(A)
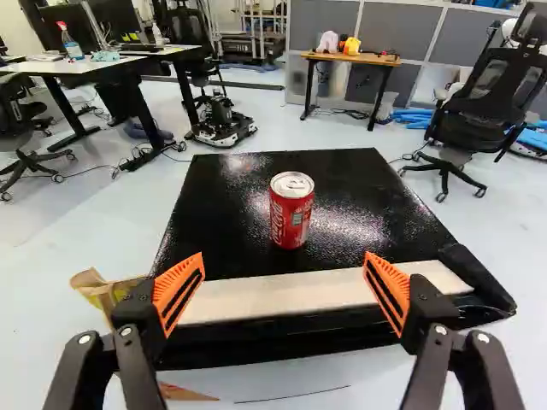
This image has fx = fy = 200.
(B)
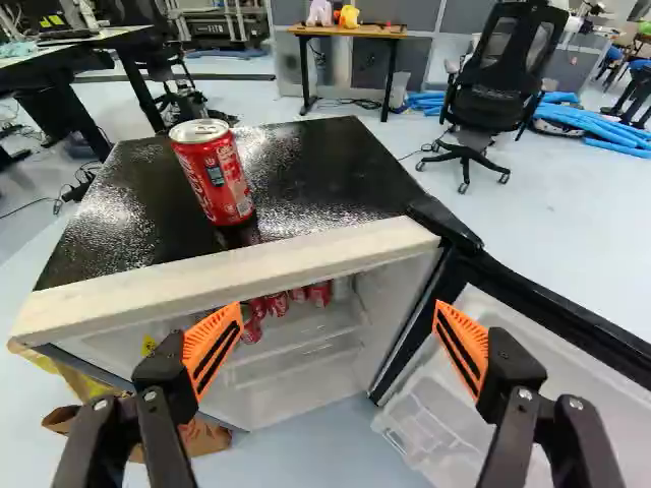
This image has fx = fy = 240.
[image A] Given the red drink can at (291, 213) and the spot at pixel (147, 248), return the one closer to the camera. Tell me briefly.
The red drink can at (291, 213).
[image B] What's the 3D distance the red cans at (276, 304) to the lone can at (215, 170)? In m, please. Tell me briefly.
It comes to 0.41 m.
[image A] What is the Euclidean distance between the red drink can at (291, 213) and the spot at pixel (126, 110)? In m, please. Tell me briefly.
Close to 3.51 m.
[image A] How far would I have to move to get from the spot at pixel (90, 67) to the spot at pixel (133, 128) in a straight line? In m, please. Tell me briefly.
About 1.27 m, straight-line.
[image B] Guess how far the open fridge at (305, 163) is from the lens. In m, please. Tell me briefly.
It's roughly 0.40 m from the lens.
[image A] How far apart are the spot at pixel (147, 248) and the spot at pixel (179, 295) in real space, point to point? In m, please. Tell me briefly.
Straight line: 1.36 m.
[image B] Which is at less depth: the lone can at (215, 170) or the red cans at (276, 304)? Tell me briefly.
The closer one is the lone can.
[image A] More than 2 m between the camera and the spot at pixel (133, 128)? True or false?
true
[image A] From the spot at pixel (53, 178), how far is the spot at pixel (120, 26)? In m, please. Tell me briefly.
It's about 1.36 m.
